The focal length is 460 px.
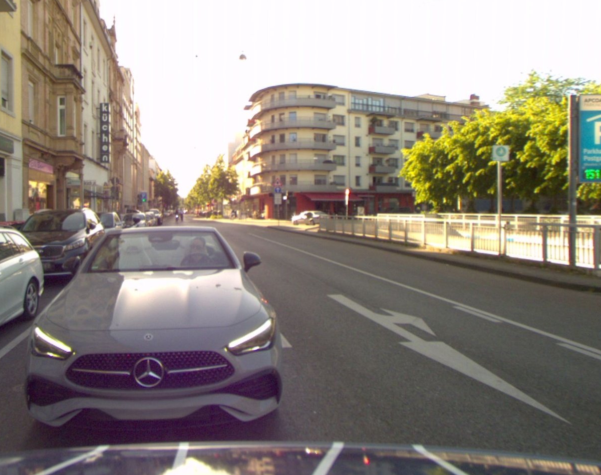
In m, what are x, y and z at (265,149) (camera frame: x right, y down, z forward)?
(-5.26, -12.05, 62.61)

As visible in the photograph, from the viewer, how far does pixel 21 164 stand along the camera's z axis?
16.4m

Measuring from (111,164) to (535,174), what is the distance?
3295cm

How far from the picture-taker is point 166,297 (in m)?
3.66

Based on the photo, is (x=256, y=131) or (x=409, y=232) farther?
(x=256, y=131)

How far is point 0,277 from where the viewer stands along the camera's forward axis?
198 inches

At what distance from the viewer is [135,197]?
6022cm

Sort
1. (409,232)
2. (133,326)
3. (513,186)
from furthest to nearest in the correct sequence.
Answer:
(513,186), (409,232), (133,326)

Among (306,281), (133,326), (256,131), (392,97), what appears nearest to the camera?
(133,326)

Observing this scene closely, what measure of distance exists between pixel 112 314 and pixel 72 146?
2145 cm

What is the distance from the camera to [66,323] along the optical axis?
122 inches

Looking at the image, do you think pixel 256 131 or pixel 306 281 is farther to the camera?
pixel 256 131

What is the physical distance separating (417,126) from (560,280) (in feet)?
221

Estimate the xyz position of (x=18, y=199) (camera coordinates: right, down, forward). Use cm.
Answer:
(-1136, -148, 1623)

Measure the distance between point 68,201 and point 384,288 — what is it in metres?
24.2

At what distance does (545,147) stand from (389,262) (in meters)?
17.0

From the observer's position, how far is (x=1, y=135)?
14.3 metres

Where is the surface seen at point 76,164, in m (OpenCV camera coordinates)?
(-12.48, -4.06, 23.09)

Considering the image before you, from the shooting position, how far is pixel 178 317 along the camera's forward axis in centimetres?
324

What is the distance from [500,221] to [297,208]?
33.7 metres

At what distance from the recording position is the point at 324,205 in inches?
2614

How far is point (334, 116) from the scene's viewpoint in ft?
216
